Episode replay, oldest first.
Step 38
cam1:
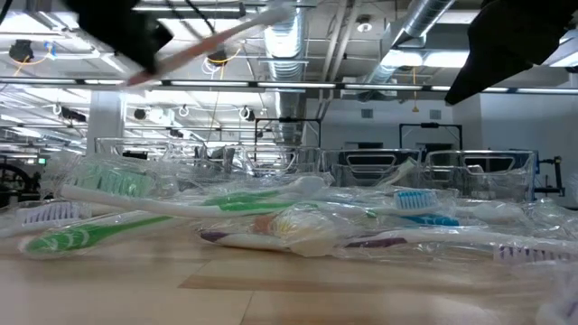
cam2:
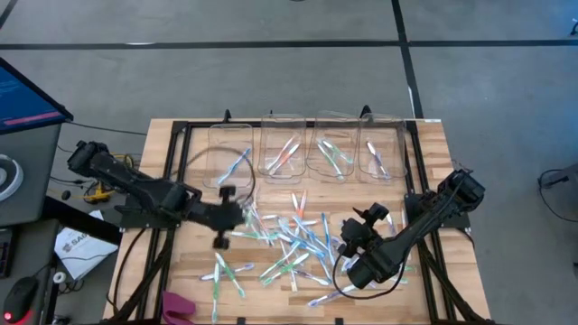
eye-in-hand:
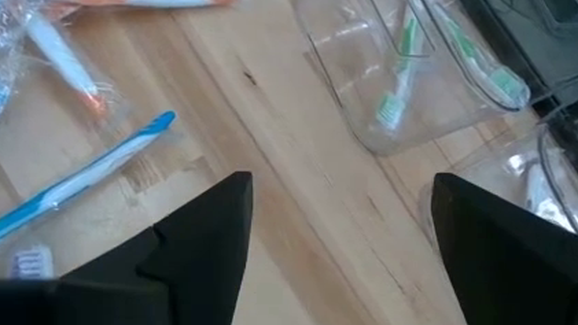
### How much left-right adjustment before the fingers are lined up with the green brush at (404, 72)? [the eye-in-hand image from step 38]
Right by 5.4cm

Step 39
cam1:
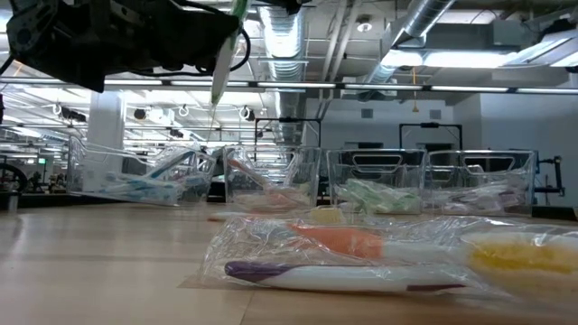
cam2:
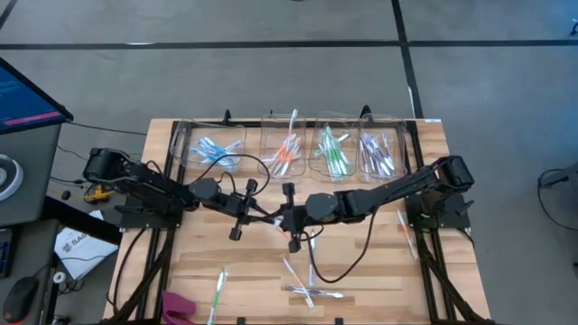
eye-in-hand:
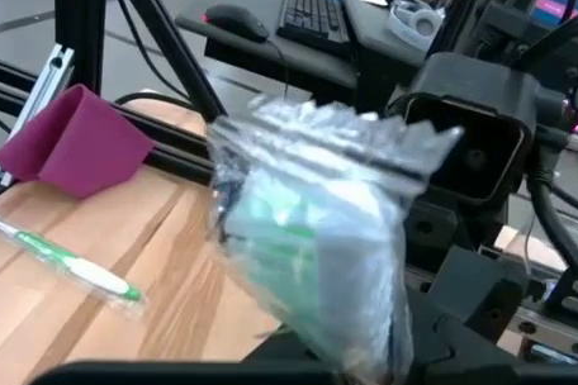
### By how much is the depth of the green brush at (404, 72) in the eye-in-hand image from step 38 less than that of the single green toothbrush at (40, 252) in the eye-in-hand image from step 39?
6.8cm

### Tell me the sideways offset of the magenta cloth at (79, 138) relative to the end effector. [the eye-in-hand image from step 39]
Left by 24.2cm

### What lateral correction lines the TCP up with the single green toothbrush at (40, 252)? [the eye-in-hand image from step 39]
Left by 24.9cm

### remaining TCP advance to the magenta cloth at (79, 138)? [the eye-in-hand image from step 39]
Around 29.7cm

